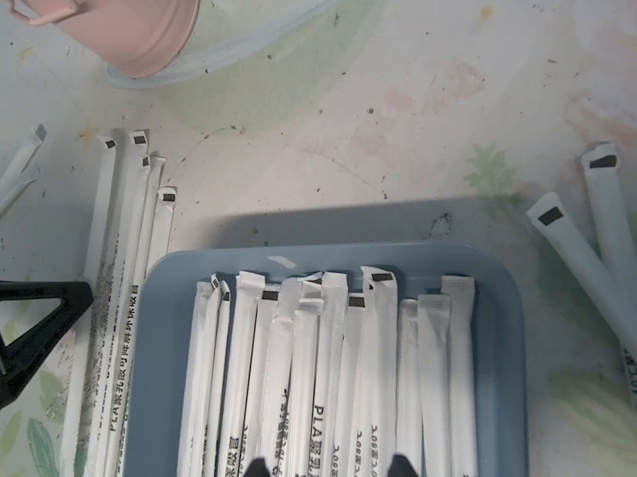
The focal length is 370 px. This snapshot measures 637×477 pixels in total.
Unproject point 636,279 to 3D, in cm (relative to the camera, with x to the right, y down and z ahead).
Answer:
(13.5, 1.6, 15.8)

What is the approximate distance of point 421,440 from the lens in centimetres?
17.1

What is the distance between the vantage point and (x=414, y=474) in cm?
8.3

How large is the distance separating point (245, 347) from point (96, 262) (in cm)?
15.2

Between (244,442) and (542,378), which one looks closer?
(542,378)

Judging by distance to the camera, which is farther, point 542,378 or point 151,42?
point 151,42

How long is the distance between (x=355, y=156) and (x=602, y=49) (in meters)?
0.12

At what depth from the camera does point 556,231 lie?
0.530 feet

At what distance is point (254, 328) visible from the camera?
0.689 ft

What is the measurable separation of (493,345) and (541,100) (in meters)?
0.11

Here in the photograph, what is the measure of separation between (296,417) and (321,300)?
2.26 inches

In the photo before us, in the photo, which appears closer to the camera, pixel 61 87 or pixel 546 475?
pixel 546 475

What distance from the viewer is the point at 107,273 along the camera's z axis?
27.6 centimetres

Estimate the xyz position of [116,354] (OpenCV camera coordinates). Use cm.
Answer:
(-13.8, 7.4, 25.3)

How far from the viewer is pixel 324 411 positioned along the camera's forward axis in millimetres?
186

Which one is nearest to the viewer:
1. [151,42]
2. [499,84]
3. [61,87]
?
[499,84]

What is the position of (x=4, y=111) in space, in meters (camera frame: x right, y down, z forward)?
(-0.301, -0.113, 0.365)

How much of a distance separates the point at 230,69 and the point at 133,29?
0.07 m

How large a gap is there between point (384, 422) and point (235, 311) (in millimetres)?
97

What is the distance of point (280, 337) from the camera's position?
7.93 inches

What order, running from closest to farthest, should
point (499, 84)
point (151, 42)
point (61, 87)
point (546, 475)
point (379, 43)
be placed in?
point (546, 475)
point (499, 84)
point (379, 43)
point (151, 42)
point (61, 87)

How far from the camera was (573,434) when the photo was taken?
0.16 metres

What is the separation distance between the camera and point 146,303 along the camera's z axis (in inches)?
7.94
